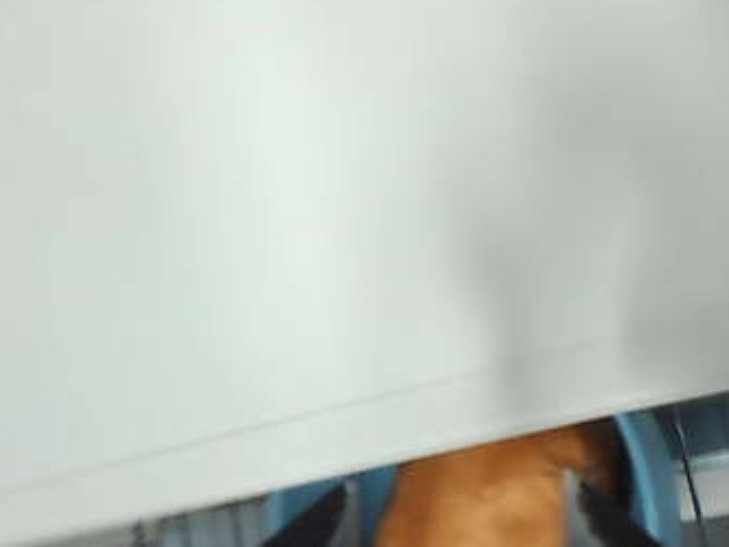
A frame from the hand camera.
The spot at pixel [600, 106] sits 0.168 meters from the camera.
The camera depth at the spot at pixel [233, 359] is 0.203 meters.
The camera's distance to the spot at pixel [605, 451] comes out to 0.236 meters.
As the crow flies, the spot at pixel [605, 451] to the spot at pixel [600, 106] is 0.101 meters.
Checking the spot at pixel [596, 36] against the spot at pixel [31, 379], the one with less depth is the spot at pixel [596, 36].
